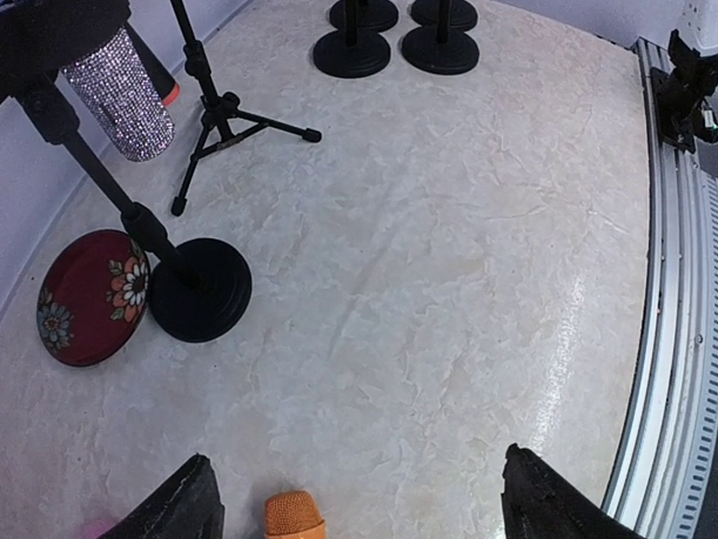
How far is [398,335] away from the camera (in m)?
0.380

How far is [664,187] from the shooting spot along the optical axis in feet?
1.475

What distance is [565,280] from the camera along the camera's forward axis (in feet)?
1.305

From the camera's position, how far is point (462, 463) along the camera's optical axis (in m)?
0.329

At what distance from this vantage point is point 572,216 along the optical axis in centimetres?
42.9

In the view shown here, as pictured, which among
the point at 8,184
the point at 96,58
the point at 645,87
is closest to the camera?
the point at 96,58

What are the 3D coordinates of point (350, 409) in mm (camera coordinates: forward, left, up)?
(352, 7, -123)

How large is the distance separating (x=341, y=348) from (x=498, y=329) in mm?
150

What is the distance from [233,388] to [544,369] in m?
0.293

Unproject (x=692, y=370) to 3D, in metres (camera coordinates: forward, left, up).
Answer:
(0.344, -0.367, -0.111)

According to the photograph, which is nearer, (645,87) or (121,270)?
(121,270)

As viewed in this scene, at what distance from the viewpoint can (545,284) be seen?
1.300 feet

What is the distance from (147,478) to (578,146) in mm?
623

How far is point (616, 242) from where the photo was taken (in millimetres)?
415

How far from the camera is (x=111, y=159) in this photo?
1.596ft

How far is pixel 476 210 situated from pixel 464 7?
0.419 meters

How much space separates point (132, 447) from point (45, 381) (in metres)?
0.143

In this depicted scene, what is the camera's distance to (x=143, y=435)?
0.341m

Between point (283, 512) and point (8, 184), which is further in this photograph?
point (8, 184)

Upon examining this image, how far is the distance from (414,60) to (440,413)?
46.3cm

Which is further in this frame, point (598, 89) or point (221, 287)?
point (598, 89)

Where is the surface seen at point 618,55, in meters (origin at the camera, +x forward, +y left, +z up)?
(0.572, -0.464, 0.382)

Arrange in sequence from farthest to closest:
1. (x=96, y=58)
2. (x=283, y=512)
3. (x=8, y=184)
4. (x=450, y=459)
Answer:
(x=8, y=184)
(x=450, y=459)
(x=283, y=512)
(x=96, y=58)
